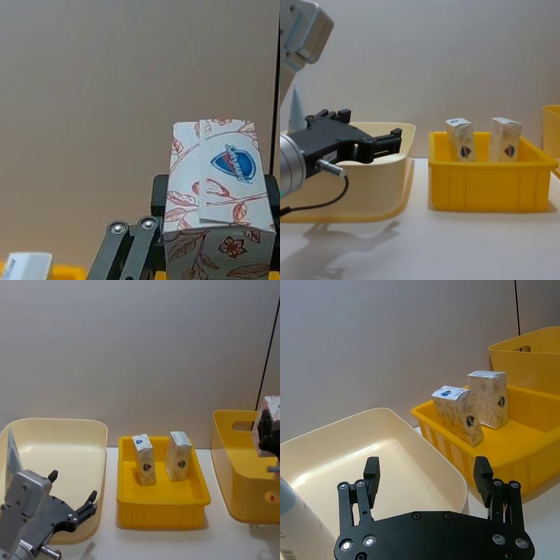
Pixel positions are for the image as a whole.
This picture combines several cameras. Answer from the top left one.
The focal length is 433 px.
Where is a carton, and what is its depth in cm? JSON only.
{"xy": [217, 194], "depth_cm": 14.6}
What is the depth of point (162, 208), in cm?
15.3
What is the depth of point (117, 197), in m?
0.452
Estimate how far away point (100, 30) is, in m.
0.410
